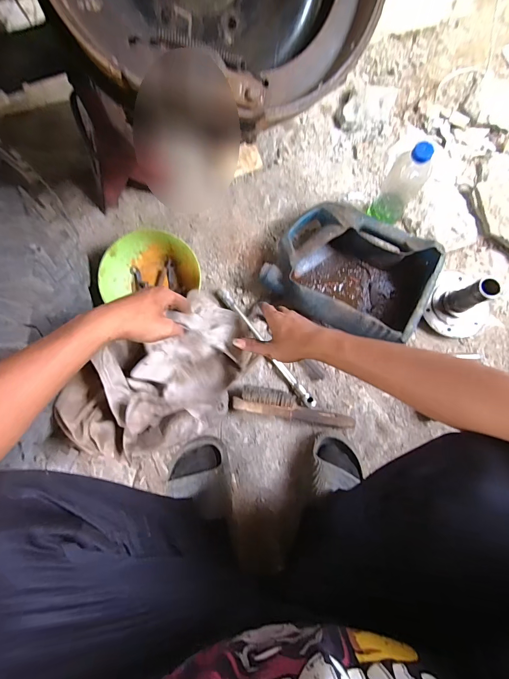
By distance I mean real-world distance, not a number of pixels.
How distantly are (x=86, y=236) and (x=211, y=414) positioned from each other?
0.491 meters

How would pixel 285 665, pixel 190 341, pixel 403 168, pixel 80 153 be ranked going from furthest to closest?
pixel 80 153 → pixel 403 168 → pixel 190 341 → pixel 285 665

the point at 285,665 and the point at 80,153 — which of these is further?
the point at 80,153

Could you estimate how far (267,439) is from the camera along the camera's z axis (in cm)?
68.2

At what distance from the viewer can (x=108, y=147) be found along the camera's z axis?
0.636 m

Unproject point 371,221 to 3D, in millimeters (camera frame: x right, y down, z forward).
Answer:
(239, -239, 687)

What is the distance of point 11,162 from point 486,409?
735 millimetres

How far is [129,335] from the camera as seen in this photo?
0.406 m

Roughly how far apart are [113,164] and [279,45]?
47.5cm

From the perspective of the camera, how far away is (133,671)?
0.284 metres

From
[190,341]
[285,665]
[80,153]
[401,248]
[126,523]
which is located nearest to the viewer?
[285,665]

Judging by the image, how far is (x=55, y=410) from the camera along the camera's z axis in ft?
1.905

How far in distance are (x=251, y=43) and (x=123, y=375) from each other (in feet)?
1.513

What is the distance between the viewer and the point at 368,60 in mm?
796

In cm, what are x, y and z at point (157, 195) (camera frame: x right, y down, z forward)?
(-20.9, -30.8, 72.6)

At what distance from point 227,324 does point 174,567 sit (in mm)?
347

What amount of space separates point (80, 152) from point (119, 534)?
31.69 inches

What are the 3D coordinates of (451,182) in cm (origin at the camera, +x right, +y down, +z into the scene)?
(43.7, -34.9, 75.1)

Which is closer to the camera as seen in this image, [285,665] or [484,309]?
[285,665]

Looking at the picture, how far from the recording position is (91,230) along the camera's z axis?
2.481 feet

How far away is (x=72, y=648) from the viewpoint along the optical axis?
0.874ft

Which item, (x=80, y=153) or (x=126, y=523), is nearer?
(x=126, y=523)

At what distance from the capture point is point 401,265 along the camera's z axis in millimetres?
730
